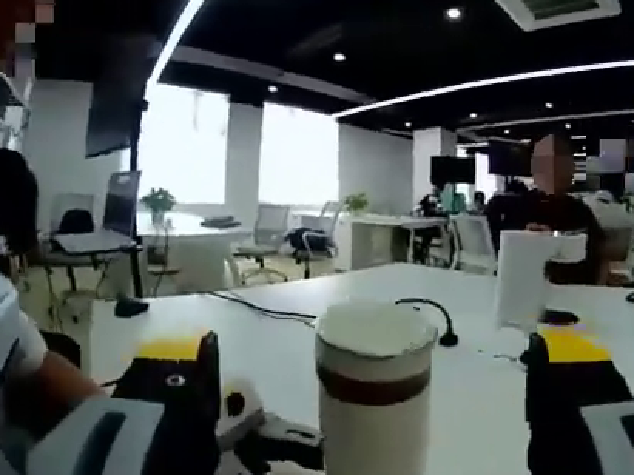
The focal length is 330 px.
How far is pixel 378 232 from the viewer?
438.3cm

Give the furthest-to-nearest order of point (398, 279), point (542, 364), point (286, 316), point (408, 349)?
point (398, 279)
point (286, 316)
point (408, 349)
point (542, 364)

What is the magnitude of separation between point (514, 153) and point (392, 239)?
203.5 cm

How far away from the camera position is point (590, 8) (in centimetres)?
139.2

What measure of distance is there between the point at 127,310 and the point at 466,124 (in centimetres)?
643.0

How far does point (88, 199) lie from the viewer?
2.685 metres

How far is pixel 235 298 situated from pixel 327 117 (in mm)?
5862

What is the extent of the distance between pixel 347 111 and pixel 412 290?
5.435 m

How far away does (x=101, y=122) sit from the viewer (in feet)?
3.558

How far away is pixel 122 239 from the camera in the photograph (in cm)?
100.9

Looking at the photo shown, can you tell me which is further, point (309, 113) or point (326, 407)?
point (309, 113)

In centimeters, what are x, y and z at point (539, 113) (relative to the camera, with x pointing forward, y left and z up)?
(460.7, -402.4, 218.7)

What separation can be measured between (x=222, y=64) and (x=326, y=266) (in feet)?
10.490

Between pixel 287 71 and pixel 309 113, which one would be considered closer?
pixel 287 71

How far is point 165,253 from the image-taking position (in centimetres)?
294.3

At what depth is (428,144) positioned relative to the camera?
5794mm

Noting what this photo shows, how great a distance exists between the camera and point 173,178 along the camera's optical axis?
4550 millimetres

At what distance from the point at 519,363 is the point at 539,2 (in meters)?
2.728

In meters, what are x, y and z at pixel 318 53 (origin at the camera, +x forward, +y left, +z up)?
(3.955, 0.047, 2.503)

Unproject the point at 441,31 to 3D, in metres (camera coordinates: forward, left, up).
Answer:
(2.929, -1.357, 2.308)

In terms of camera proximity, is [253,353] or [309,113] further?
[309,113]

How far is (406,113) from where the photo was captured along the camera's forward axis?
5.819m

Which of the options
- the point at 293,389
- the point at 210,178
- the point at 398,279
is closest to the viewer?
the point at 293,389
